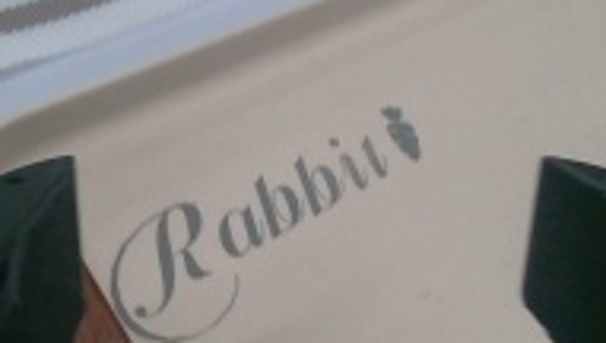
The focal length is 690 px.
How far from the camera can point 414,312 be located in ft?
0.538

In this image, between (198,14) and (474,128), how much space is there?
0.093 m

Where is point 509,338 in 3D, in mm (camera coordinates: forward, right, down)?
(166, 48, 39)

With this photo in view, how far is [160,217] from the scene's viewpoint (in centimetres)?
16.4

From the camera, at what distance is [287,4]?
23.5cm

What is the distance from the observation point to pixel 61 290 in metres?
0.087

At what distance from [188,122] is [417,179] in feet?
0.209

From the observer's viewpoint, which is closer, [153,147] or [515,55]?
[153,147]

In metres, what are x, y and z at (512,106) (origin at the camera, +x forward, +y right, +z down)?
(0.219, 0.064, -0.020)

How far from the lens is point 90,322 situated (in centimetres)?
13.2

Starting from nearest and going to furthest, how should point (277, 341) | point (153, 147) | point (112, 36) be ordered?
point (277, 341) < point (153, 147) < point (112, 36)

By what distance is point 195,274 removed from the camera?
0.157 m

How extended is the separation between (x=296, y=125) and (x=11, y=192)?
0.115 m

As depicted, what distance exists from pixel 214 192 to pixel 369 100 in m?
0.060

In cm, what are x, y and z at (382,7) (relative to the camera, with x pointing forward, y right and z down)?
(23.5, 2.6, -5.4)

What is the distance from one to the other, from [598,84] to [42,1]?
0.180m

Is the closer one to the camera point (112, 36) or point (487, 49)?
point (112, 36)

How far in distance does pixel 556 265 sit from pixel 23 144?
12.2cm

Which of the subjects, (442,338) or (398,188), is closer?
(442,338)

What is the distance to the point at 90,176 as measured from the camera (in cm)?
16.7

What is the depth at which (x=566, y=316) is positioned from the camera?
96 mm

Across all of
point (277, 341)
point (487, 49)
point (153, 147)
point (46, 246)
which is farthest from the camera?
point (487, 49)

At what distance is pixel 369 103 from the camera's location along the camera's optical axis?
205mm
